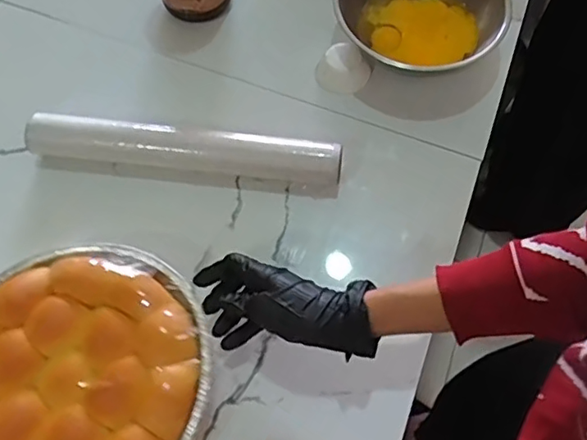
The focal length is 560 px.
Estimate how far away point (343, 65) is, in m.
0.623
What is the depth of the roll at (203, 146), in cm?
56.9
